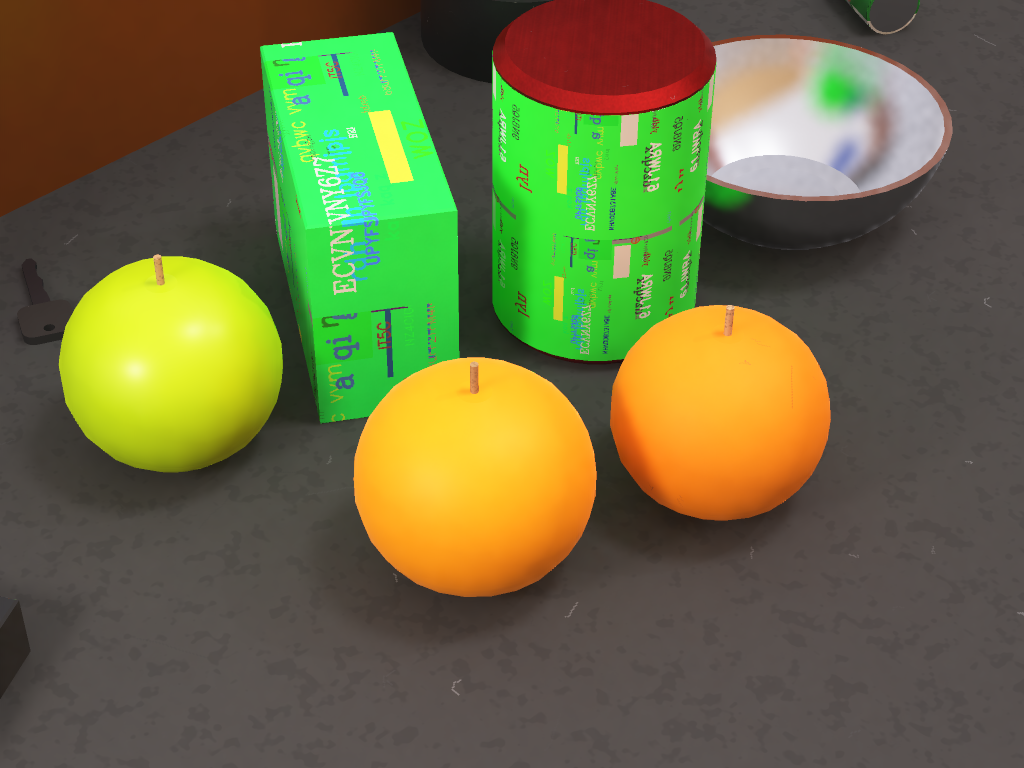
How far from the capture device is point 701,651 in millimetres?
563

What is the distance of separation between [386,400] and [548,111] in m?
0.111

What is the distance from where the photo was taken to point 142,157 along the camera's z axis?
0.766 meters

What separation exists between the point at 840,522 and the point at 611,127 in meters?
0.146

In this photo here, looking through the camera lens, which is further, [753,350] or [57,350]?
[57,350]

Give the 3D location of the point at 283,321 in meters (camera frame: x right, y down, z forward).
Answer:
(-0.083, -0.023, 0.684)

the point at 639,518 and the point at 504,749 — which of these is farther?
the point at 639,518

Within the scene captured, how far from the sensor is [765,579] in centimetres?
58.6

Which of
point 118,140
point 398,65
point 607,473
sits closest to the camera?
point 607,473

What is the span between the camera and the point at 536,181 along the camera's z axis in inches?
24.44

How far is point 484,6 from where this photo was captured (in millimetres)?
790

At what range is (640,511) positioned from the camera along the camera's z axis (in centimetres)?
60.9

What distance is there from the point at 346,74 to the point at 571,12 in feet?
0.272

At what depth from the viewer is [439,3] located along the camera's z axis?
31.68 inches

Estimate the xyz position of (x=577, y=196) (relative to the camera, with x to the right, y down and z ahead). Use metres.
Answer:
(0.021, -0.061, 0.617)

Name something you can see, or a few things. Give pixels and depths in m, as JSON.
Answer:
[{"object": "key", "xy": [42, 311], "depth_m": 0.682}, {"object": "box", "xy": [360, 218], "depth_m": 0.592}]

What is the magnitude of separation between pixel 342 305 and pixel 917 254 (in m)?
0.237

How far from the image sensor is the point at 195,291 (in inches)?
23.26
